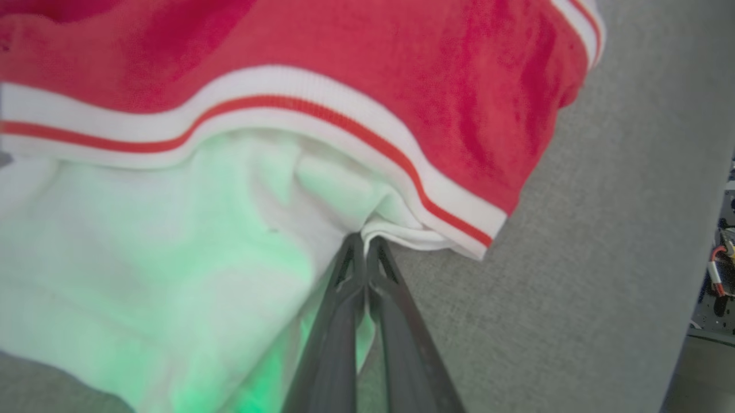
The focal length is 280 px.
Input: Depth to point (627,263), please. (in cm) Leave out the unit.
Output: 12.8
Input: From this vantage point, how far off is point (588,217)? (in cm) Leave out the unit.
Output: 12.4
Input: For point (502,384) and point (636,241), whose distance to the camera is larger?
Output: point (636,241)
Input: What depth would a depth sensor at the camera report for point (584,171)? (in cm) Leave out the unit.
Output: 12.5
